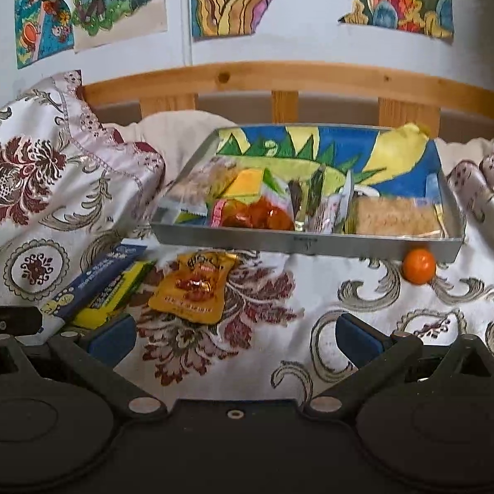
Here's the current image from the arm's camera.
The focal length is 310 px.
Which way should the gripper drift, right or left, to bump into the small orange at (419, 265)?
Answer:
right
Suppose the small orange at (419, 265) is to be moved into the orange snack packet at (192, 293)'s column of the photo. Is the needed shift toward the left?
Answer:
yes
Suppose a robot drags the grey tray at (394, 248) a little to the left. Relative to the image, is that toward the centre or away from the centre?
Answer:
toward the centre
